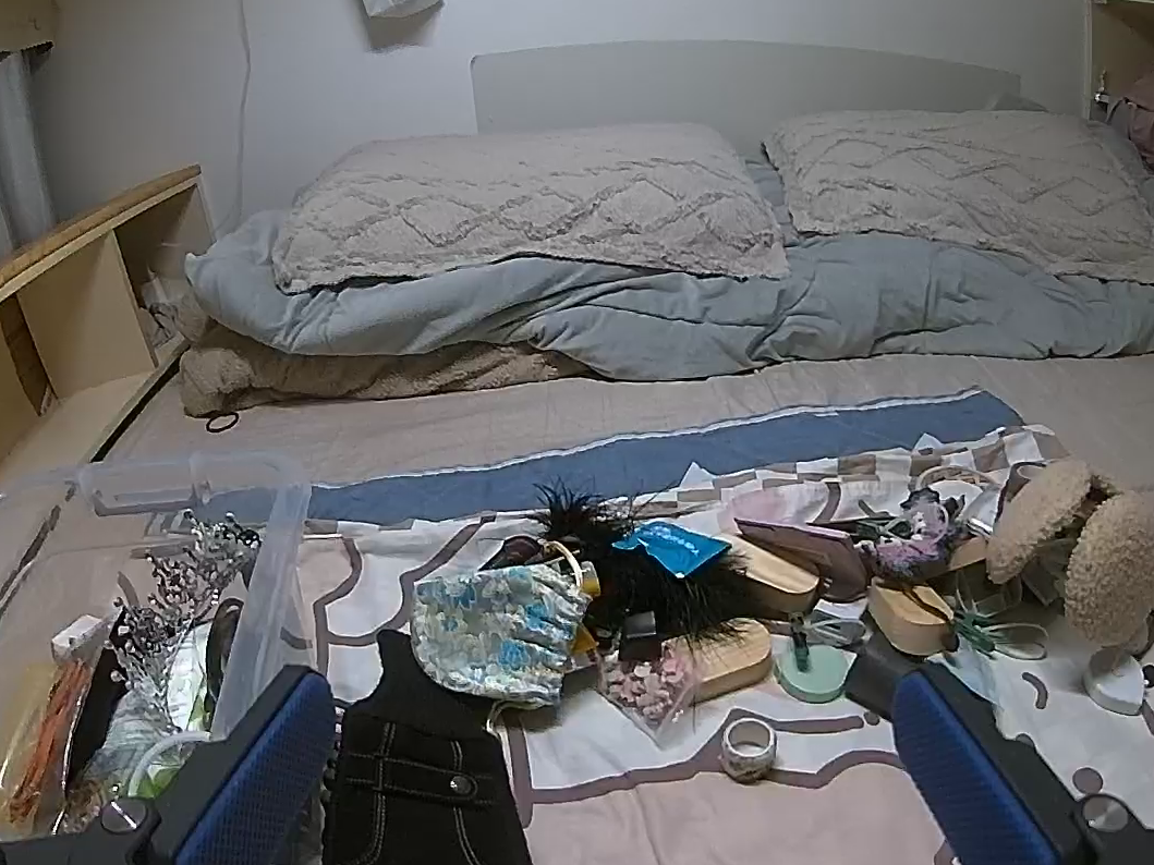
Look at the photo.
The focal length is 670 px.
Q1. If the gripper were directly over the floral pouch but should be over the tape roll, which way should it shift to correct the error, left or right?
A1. Right

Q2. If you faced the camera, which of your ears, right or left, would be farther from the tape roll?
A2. Right

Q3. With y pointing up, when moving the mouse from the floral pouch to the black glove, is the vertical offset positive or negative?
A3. Negative

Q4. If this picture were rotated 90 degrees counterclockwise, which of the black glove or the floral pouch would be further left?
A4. The floral pouch

